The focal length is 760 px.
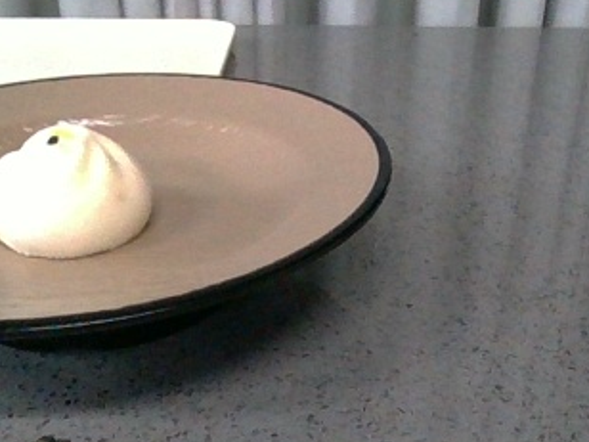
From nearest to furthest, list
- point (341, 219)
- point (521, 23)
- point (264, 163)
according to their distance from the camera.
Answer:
point (341, 219), point (264, 163), point (521, 23)

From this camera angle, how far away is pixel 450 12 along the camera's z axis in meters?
0.72

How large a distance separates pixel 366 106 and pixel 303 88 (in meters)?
0.06

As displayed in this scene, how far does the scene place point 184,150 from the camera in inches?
13.95

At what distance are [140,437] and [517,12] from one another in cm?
62.7

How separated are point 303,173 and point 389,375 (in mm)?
102

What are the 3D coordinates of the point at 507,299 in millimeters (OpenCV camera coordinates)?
(81, 30, 287)

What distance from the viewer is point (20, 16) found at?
74.7 cm

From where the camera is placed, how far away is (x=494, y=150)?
0.43m

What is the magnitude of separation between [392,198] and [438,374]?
0.455 feet

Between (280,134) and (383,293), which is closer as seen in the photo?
(383,293)

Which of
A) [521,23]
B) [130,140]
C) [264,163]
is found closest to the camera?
[264,163]

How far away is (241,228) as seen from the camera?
0.996ft

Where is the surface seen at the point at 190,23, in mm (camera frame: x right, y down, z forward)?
(-91, -171, 684)

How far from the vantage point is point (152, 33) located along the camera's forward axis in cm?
64.9

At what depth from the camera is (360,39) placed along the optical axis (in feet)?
2.18

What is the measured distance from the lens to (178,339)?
10.20 inches

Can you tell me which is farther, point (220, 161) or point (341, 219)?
point (220, 161)

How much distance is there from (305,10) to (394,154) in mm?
362

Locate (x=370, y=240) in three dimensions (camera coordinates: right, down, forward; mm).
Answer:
(33, 9, 328)

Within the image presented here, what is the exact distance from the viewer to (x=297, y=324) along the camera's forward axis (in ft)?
0.88

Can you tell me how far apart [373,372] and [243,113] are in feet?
0.51

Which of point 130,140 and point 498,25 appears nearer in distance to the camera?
point 130,140
